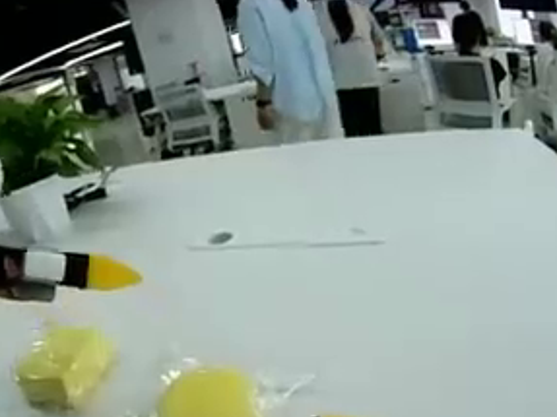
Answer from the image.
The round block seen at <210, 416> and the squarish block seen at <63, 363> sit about 17 cm from each other.
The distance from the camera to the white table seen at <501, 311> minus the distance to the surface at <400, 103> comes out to -256 cm.
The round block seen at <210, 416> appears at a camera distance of 26 cm.
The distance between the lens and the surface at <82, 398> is 33 cm.
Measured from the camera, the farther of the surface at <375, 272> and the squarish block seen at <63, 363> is the surface at <375, 272>.
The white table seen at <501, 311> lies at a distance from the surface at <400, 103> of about 280 cm.
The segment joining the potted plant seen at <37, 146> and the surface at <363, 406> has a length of 75 cm.
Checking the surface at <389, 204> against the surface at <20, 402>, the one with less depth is the surface at <20, 402>.
